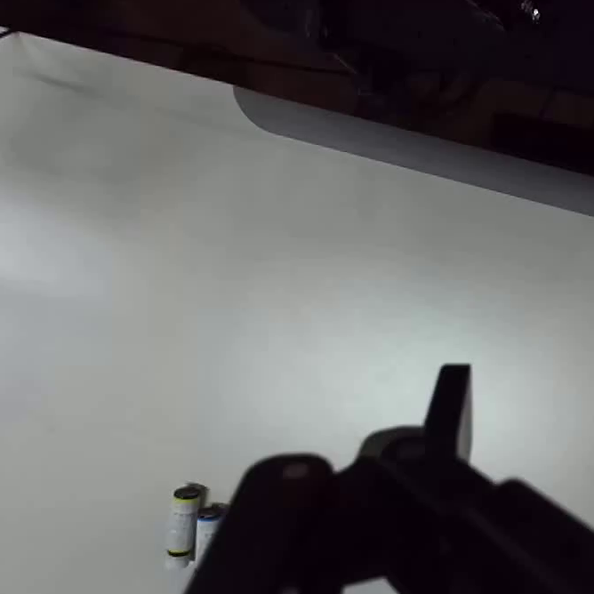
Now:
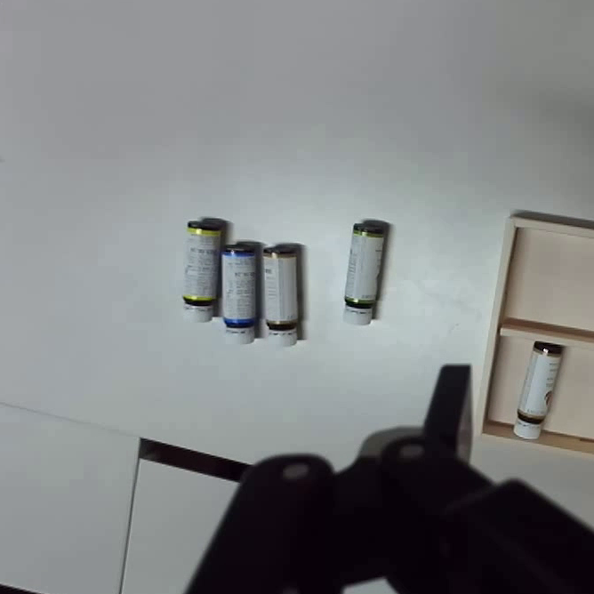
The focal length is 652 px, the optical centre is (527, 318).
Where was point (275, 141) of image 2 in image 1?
[244, 429]
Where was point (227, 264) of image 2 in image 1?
[200, 527]
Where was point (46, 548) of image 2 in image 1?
out of view
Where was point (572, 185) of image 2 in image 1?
hidden
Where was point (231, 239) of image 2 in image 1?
[207, 502]
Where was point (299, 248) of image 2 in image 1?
hidden
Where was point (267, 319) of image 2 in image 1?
hidden
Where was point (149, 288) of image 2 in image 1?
[146, 534]
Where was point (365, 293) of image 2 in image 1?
hidden
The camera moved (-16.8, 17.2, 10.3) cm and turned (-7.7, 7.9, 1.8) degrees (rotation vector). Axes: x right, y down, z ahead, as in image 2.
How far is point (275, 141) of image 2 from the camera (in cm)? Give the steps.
Match in image 1: (244, 429)
Lens distortion: small
With the camera's turn undone = (244, 429) rotated by (7.7, -7.9, -1.8) degrees = (138, 356)
Disparity in y = 356 - 141 = 215 px
Pixels from centre = 356 - 318 = 38 px
Depth = (focal length * move down - pixels from centre * move ahead) / disparity = (652 * 17.2 - 38 * 10.3) / 215 = (11214.4 - 391.4) / 215 = 10823 / 215 = 50.3 cm
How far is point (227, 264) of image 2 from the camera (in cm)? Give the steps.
Match in image 1: (200, 527)
Lens distortion: small
With the camera's turn undone = (200, 527) rotated by (7.7, -7.9, -1.8) degrees = (99, 459)
Disparity in y = 459 - 264 = 195 px
Pixels from centre = 459 - 318 = 141 px
Depth = (focal length * move down - pixels from centre * move ahead) / disparity = (652 * 17.2 - 141 * 10.3) / 195 = (11214.4 - 1452.3) / 195 = 9762.1 / 195 = 50.1 cm
